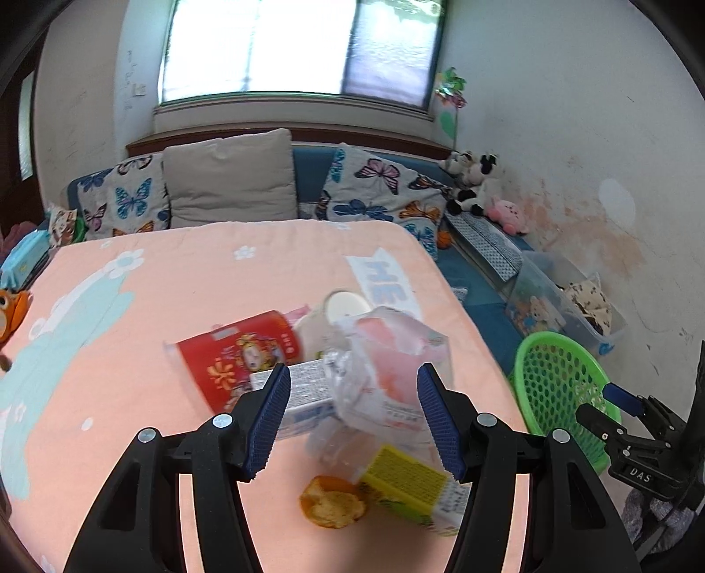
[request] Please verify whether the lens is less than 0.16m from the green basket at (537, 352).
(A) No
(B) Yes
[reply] A
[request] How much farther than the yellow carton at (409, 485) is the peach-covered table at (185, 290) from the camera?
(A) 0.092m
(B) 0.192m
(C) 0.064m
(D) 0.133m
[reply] B
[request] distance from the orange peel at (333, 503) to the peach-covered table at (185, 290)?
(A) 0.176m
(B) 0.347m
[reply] B
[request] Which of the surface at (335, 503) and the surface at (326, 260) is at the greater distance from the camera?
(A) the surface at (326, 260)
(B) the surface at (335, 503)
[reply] A
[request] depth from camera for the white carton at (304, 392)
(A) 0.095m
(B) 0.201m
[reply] B
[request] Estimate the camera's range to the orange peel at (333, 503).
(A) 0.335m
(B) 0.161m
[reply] B
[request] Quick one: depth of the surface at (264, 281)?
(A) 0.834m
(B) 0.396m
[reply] B
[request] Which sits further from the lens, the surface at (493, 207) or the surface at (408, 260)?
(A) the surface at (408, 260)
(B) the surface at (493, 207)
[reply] B
